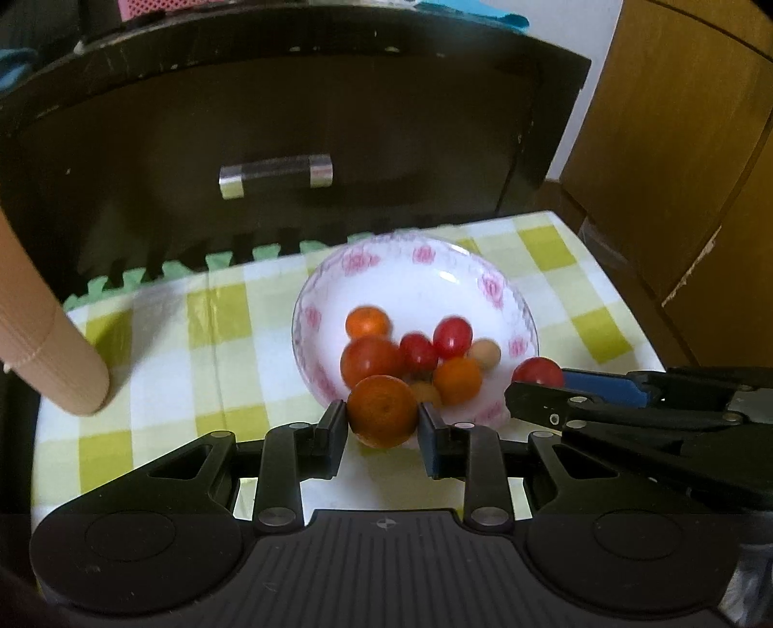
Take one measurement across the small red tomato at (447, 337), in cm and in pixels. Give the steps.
Actual size ≈ 3.1 cm
Endpoints: (432, 341), (472, 333)
Size in the image = √((472 - 432)² + (341 - 333)²) = 41 px
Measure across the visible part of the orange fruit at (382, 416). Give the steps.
Actual size ≈ 3.1 cm
Endpoints: (382, 375), (382, 448)
Size in the image = 448 - 375 = 73 px
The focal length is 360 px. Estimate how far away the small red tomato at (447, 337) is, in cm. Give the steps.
Distance from the camera = focal length × actual size / size in the image = 360 × 3.1 / 41 = 27.2 cm
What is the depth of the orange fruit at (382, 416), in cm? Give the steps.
Distance from the camera = focal length × actual size / size in the image = 360 × 3.1 / 73 = 15.3 cm
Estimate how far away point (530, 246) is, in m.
0.359
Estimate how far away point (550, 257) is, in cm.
35.5
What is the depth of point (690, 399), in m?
0.117
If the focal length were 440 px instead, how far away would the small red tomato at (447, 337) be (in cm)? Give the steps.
Distance from the camera = focal length × actual size / size in the image = 440 × 3.1 / 41 = 33.3 cm
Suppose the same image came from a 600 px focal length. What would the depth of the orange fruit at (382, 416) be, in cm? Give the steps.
Distance from the camera = focal length × actual size / size in the image = 600 × 3.1 / 73 = 25.5 cm
